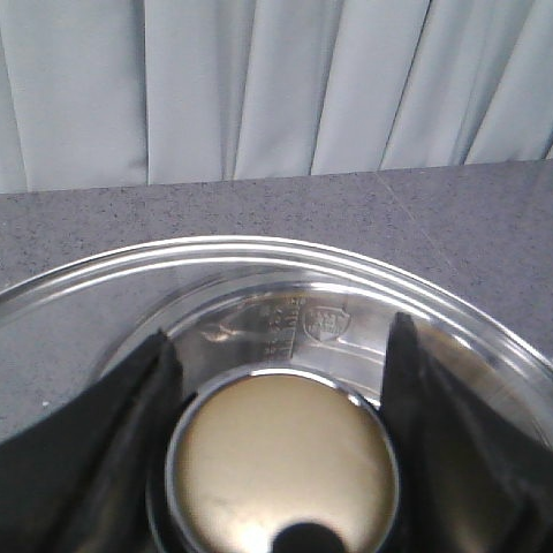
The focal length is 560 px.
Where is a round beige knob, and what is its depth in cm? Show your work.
Pixel: (275, 449)
Endpoints: (167, 460), (394, 460)
Apparent size = 394 - 167 = 227 px
True size ~ 3.9 cm
Distance from the camera = focal length * true size / apparent size = 560 * 3.9 / 227 = 9.6 cm
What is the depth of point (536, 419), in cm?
16.7
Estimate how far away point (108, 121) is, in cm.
55.1
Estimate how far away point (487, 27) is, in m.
0.620
